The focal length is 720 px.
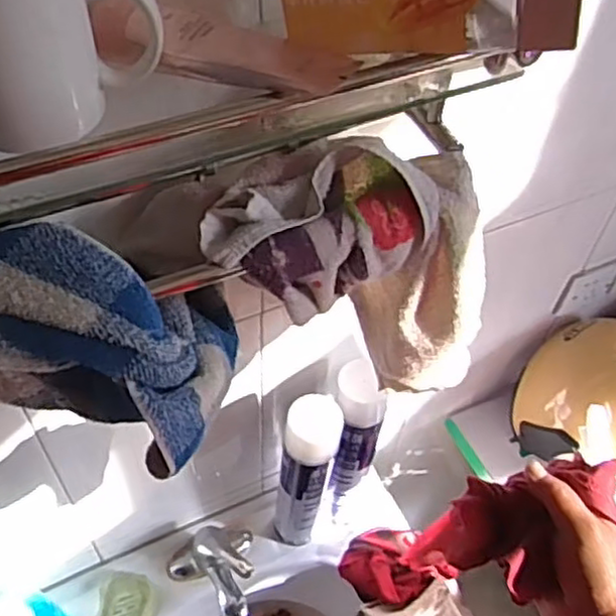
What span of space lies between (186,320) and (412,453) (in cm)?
80.5

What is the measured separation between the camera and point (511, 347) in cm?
112.1

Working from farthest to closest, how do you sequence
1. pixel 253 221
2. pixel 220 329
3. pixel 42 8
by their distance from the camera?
pixel 220 329, pixel 253 221, pixel 42 8

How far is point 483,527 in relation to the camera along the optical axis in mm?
499

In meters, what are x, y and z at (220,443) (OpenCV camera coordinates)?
(-0.130, 0.200, 1.057)

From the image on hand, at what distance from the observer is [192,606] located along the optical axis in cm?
93.6

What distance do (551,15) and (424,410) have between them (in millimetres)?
822

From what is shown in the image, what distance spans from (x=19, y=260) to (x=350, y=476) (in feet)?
2.023

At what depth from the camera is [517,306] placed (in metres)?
1.067

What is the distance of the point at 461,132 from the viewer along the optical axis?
852 millimetres

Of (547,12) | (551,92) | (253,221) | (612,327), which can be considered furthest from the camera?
(612,327)

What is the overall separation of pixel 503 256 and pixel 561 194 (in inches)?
5.05

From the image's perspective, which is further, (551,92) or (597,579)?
(551,92)

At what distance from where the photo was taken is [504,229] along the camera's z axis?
0.991 metres

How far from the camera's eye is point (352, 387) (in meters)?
0.809

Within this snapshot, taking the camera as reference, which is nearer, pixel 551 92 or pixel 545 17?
pixel 545 17

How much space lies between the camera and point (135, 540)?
0.986 meters

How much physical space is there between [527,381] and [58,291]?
33.15 inches

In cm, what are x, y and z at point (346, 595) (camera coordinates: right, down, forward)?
(5.4, 40.6, 100.8)

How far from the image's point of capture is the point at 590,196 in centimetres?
91.4

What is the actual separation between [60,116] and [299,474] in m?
0.551

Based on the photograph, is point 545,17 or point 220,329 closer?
point 545,17

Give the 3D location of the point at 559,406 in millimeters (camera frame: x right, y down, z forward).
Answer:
(368, 145, 1056)
